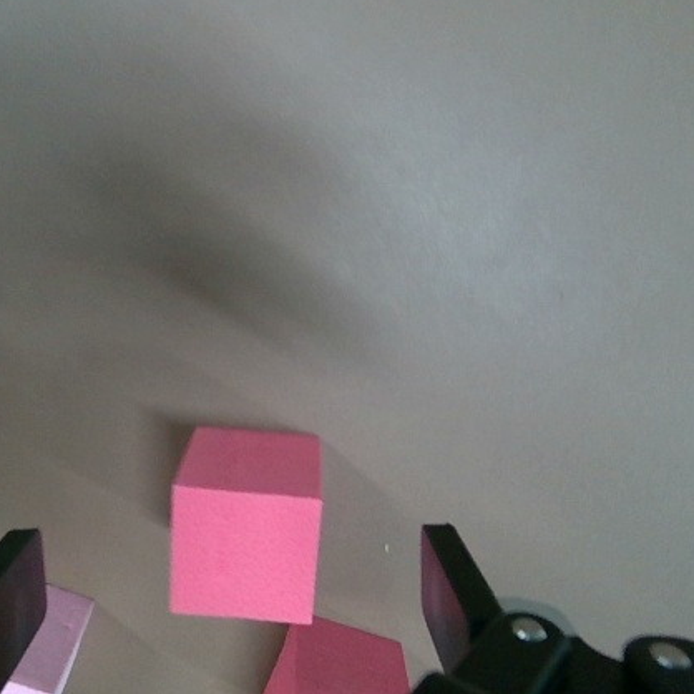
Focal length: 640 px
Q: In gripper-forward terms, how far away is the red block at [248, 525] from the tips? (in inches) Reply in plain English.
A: The forward offset of the red block at [248, 525] from the gripper's fingertips along the gripper's axis is 4 in.
